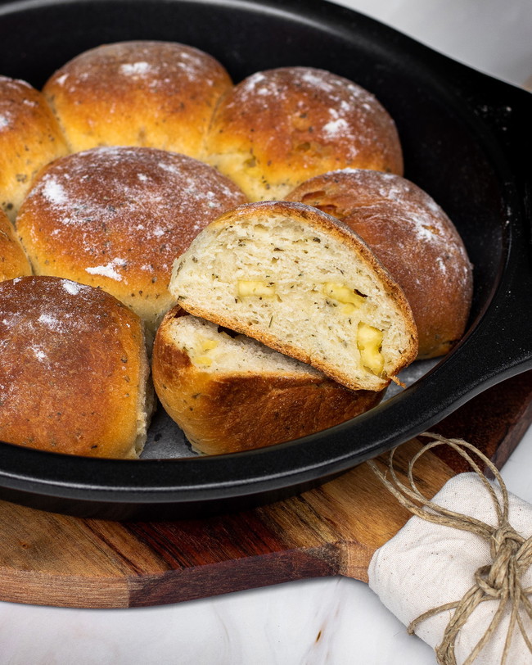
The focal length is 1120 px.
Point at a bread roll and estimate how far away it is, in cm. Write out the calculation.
Location: (299, 290)
Opposite edges: (196, 238), (415, 349)
Size in the image = √((415 − 196)² + (349 − 238)²) = 246 px
Real size ≈ 8.3 cm
Distance = focal length × real size / size in the image = 1120 × 8.3 / 246 = 37.8 cm
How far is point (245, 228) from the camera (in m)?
0.375
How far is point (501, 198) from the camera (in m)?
0.470
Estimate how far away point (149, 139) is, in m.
0.502
